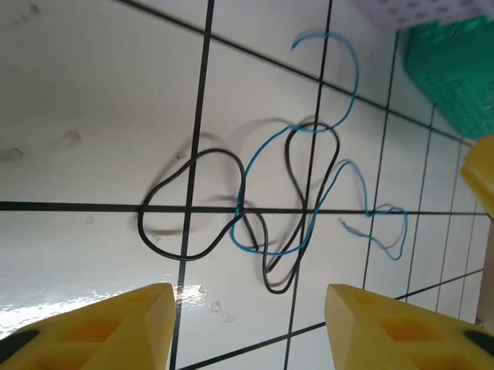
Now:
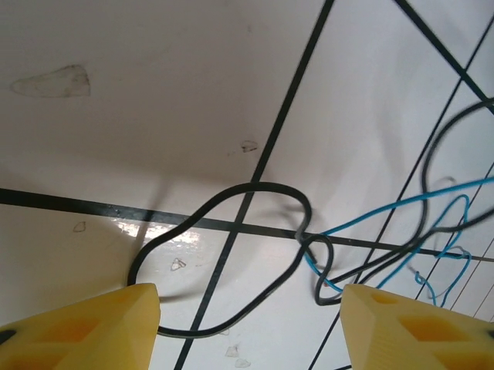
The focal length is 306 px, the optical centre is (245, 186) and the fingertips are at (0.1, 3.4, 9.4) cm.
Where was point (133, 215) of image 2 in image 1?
[122, 209]
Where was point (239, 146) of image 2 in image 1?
[175, 157]
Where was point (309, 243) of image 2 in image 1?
[244, 215]
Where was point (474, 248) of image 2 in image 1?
[405, 204]
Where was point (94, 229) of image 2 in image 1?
[99, 220]
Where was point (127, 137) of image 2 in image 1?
[106, 163]
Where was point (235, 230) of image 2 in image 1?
[188, 211]
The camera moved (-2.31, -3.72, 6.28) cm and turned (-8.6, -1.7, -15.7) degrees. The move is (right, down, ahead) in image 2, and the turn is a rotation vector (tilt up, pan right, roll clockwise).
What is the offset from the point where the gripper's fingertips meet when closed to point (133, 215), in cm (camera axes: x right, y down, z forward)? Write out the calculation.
Same point in image 1: (122, 209)
Lens distortion: small
Corrected for the turn = (122, 209) rotated by (8.6, 1.7, 15.7) degrees = (136, 131)
Disparity in y = 131 − 215 = -84 px
Pixels from centre = 131 − 186 = -55 px
Depth = (focal length × move down − pixels from centre × move ahead) ÷ disparity = (306 × (-3.72) − (-55) × 6.28) ÷ (-84) = (-1138.32 − (-345.4)) ÷ (-84) = -792.92 ÷ (-84) = 9.4 cm
Right of the camera = (x − centre x) × depth ÷ focal length = (133 − 245) × 9.4 ÷ 306 = -3.4 cm
Down from the camera = (y − centre y) × depth ÷ focal length = (215 − 186) × 9.4 ÷ 306 = 0.9 cm
Offset = (right, down, depth) − fingertips = (-3.4, 0.9, 9.4) − (0.1, 3.4, 9.4) = (-3.5, -2.5, 0.0) cm
Is that point where the fingertips would close? no
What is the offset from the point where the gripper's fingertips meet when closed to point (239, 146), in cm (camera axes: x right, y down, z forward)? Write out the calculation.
Same point in image 1: (175, 157)
Lens distortion: small
Corrected for the turn = (175, 157) rotated by (8.6, 1.7, 15.7) degrees = (199, 93)
Disparity in y = 93 − 146 = -53 px
Pixels from centre = 93 − 186 = -93 px
Depth = (focal length × move down − pixels from centre × move ahead) ÷ disparity = (306 × (-3.72) − (-93) × 6.28) ÷ (-53) = (-1138.32 − (-584.04)) ÷ (-53) = -554.28 ÷ (-53) = 10.5 cm
Right of the camera = (x − centre x) × depth ÷ focal length = (239 − 245) × 10.5 ÷ 306 = -0.2 cm
Down from the camera = (y − centre y) × depth ÷ focal length = (146 − 186) × 10.5 ÷ 306 = -1.4 cm
Offset = (right, down, depth) − fingertips = (-0.2, -1.4, 10.5) − (0.1, 3.4, 9.4) = (-0.3, -4.8, 1.1) cm
Is that point where the fingertips would close? no
